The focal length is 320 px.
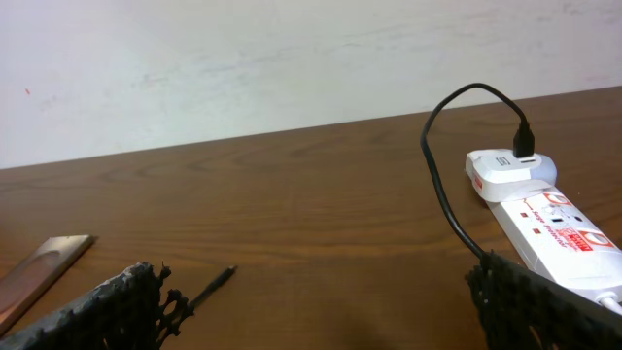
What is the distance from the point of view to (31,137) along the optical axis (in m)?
0.702

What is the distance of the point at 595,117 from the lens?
45.0 centimetres

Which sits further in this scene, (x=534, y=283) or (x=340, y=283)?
(x=340, y=283)

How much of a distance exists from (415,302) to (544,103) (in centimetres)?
45.2

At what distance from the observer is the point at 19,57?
1.995 ft

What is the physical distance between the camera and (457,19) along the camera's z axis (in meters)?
0.507

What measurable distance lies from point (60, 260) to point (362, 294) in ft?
1.237

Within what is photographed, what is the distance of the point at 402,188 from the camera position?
398mm

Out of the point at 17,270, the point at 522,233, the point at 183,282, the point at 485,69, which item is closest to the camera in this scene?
the point at 522,233

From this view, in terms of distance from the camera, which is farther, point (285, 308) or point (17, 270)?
point (17, 270)

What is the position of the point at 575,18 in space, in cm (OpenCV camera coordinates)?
(42.6, -24.6, 49.8)

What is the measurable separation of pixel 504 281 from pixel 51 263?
0.489 meters

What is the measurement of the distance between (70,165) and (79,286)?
1.499ft

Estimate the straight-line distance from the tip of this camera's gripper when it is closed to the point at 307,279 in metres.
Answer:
0.222

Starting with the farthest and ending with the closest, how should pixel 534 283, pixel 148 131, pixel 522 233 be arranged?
pixel 148 131 > pixel 522 233 > pixel 534 283

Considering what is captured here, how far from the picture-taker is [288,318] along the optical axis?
0.274m

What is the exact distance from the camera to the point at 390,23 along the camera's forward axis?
1.687ft

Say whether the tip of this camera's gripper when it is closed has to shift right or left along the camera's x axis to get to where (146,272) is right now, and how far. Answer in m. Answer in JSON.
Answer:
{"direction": "left", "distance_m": 0.047}

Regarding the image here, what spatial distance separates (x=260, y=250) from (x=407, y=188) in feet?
0.640

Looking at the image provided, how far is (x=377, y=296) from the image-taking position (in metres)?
0.275

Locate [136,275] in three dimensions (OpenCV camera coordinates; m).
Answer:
(-0.048, 0.028, 0.087)

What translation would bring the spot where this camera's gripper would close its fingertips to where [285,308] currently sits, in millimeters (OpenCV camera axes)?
(-20, 87, 188)

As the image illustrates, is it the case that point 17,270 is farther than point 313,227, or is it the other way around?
point 17,270

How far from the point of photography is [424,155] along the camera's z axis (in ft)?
1.486

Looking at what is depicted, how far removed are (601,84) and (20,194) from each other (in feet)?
3.618

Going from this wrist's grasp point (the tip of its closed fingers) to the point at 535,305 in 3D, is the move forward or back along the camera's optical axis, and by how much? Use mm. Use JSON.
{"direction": "back", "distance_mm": 27}

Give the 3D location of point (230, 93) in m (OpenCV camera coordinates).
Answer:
(-0.147, -0.152, 0.602)
